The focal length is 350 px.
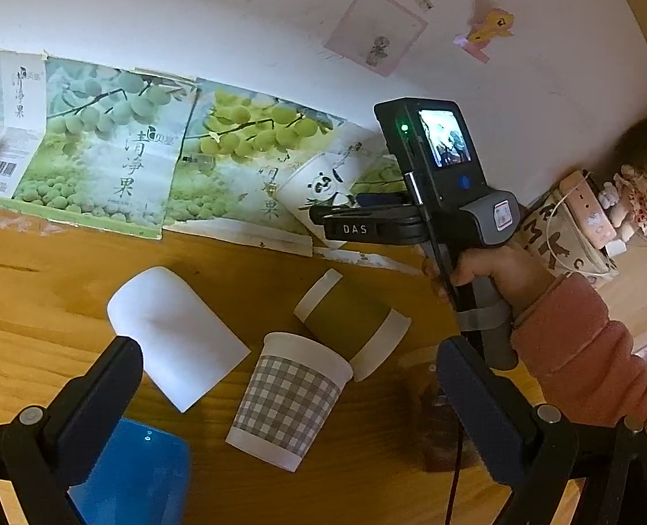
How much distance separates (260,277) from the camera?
31.7 cm

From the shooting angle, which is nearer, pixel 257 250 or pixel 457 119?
pixel 457 119

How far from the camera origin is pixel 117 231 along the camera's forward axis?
0.26 metres

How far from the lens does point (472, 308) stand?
0.795ft

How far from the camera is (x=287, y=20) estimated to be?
0.24m

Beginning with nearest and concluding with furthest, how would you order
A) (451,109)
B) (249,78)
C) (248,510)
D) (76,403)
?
1. (76,403)
2. (248,510)
3. (451,109)
4. (249,78)

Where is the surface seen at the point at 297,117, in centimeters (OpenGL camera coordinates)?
(-2.4, 14.2, -32.4)

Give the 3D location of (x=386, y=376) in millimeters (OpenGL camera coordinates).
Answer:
(63, -111, -329)

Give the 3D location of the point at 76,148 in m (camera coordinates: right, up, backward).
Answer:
(-0.247, 0.113, -0.278)

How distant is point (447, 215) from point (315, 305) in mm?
126

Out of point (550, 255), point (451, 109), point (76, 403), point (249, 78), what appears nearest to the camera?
point (76, 403)

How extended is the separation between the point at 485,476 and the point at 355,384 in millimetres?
211

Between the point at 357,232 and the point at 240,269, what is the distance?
117 millimetres

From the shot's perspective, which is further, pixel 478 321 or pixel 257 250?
pixel 257 250

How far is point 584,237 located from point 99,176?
61.1 cm

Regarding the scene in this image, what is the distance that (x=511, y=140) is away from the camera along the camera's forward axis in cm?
38.0

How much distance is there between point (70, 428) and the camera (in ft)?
0.20

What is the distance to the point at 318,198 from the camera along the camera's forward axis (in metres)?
0.41

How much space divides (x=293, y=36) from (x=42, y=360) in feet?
1.05

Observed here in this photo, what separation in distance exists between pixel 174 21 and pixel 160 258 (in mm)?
201

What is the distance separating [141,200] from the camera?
291 millimetres

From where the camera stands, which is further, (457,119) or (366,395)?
(366,395)

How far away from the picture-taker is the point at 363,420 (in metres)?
0.29
